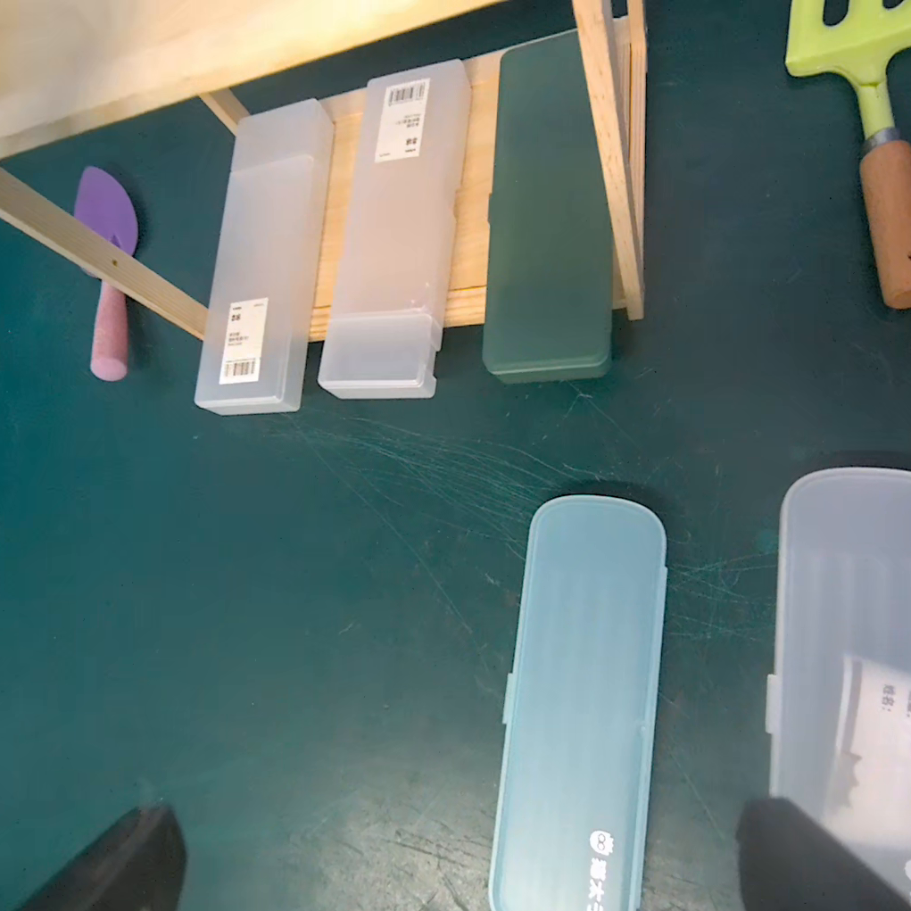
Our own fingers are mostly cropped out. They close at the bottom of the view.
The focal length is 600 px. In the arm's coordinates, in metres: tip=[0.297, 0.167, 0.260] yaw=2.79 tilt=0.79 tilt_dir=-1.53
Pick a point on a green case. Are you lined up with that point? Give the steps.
Green case: pixel (550, 236)
Going straight down, the gripper lands at: (613, 732)
Offset right in the image: about -0.015 m
Offset up in the image: about 0.250 m
Image right, in the arm's axes = (cos(yaw), sin(yaw)) = (cos(2.79), sin(2.79)) = (-0.939, 0.344)
Image up, in the arm's axes = (-sin(yaw), cos(yaw)) = (-0.344, -0.939)
Move = offset right * image right + offset up * image up = -0.015 * (-0.939, 0.344) + 0.250 * (-0.344, -0.939) = (-0.072, -0.240) m
Goal = tip + move = (0.297, 0.167) + (-0.072, -0.240) = (0.225, -0.073) m
Distance to move = sqrt((-0.072)^2 + (-0.240)^2) = 0.251 m
Lined up (within 0.02 m)? 0.251 >= 0.02, so no
